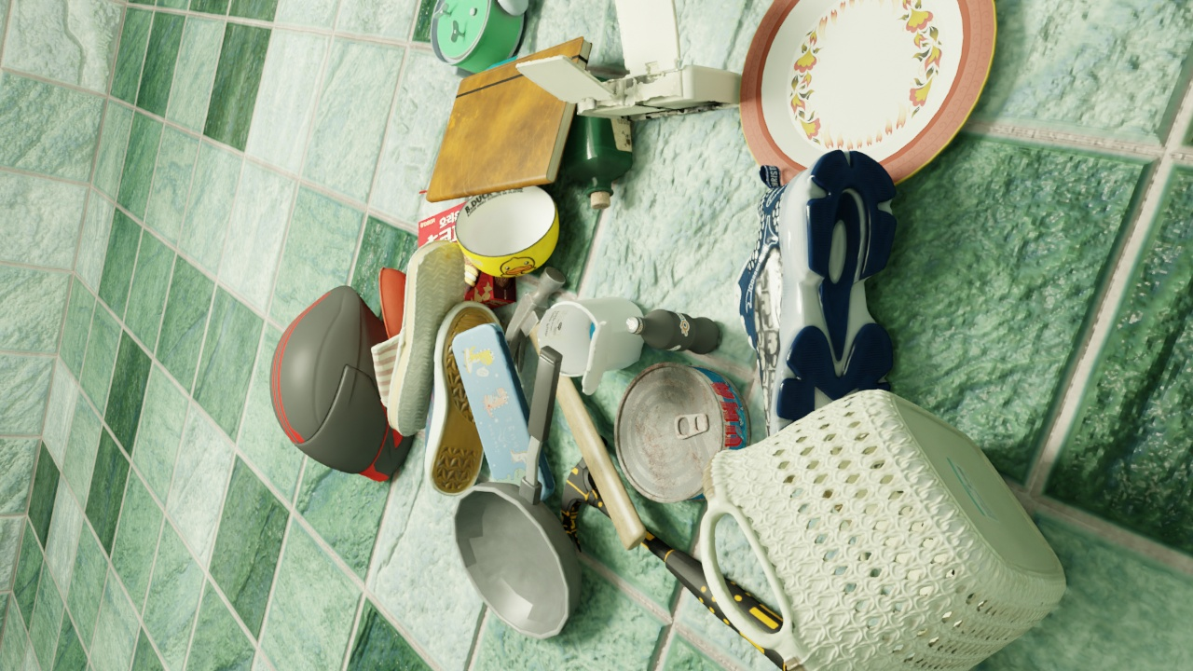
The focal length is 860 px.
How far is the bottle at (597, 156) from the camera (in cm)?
90.9
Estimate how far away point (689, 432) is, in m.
0.78
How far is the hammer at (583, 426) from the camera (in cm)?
90.3
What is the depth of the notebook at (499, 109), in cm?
96.8
